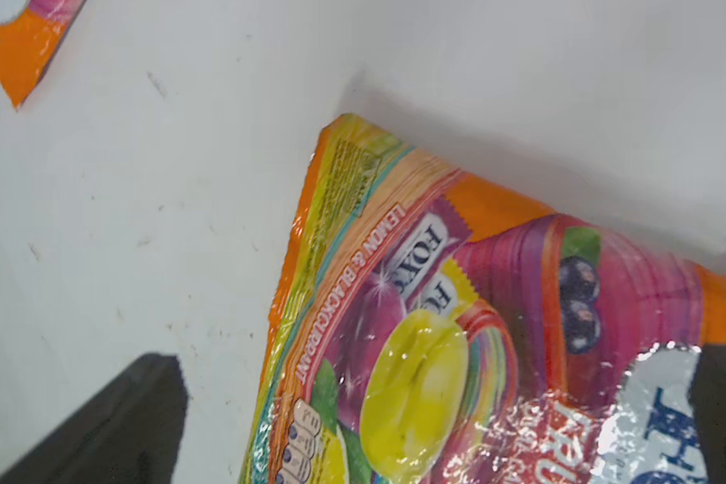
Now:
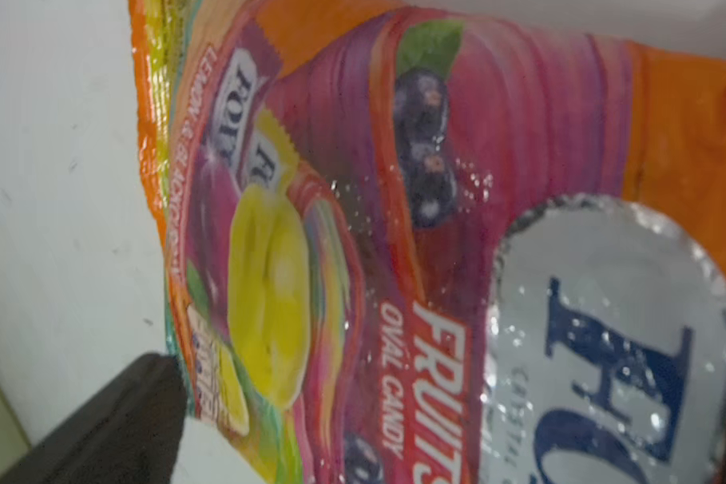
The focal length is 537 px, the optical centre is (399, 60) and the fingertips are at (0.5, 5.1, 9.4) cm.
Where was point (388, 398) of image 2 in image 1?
[509, 475]
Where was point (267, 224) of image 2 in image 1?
[429, 339]
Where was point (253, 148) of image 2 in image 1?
[432, 284]
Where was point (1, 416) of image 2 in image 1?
out of view
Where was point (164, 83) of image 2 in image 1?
[324, 216]
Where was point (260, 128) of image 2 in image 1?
[443, 272]
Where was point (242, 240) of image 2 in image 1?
[397, 349]
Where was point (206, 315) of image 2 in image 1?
[328, 408]
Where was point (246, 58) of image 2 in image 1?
[437, 221]
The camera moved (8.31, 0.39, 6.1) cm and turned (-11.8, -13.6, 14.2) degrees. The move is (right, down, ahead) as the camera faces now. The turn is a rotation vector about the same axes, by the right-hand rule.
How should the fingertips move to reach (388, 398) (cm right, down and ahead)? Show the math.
In image 1: (509, 475)
Lens distortion: small
Corrected for the turn = (509, 475) rotated by (11.8, 13.6, -14.2) degrees = (713, 299)
Disparity in x = 713 - 388 = 325 px
Pixels from centre = 713 - 399 = 314 px
Depth = (focal length × move right - pixels from centre × move ahead) / disparity = (537 × 8.31 - 314 × 6.1) / 325 = (4462.47 - 1915.4) / 325 = 2547.07 / 325 = 7.8 cm
Right of the camera ≈ -0.2 cm
Down from the camera ≈ 4.6 cm
Offset = (right, down, depth) - fingertips = (-0.2, 4.6, 7.8) - (0.5, 5.1, 9.4) = (-0.7, -0.5, -1.6) cm
Would the fingertips close on that exact spot? maybe
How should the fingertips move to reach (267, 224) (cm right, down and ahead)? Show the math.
In image 1: (429, 339)
Lens distortion: small
Corrected for the turn = (429, 339) rotated by (11.8, 13.6, -14.2) degrees = (606, 192)
Disparity in x = 606 - 267 = 339 px
Pixels from centre = 606 - 399 = 207 px
Depth = (focal length × move right - pixels from centre × move ahead) / disparity = (537 × 8.31 - 207 × 6.1) / 339 = (4462.47 - 1262.7) / 339 = 3199.77 / 339 = 9.4 cm
Right of the camera ≈ -2.3 cm
Down from the camera ≈ 2.7 cm
Offset = (right, down, depth) - fingertips = (-2.3, 2.7, 9.4) - (0.5, 5.1, 9.4) = (-2.8, -2.4, 0.0) cm
Would the fingertips close on that exact spot? no
